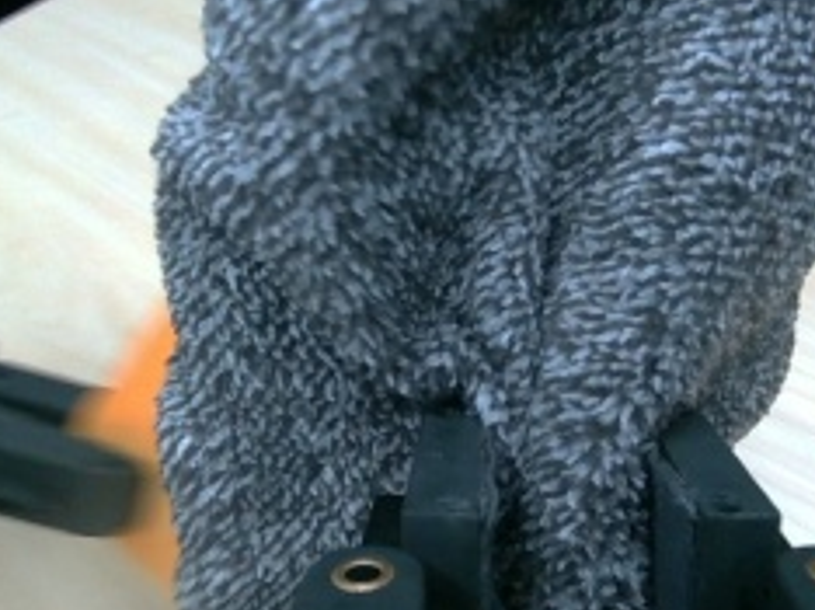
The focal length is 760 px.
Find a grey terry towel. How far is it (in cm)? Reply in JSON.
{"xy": [510, 183], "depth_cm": 8.9}
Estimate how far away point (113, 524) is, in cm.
16.5
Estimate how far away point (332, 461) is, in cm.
9.1
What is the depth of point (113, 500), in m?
0.161
